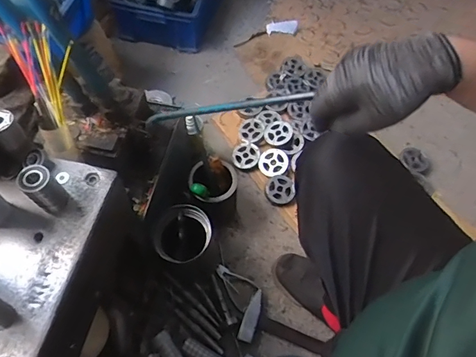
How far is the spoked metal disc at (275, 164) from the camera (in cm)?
109.0
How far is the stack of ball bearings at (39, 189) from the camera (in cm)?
52.6
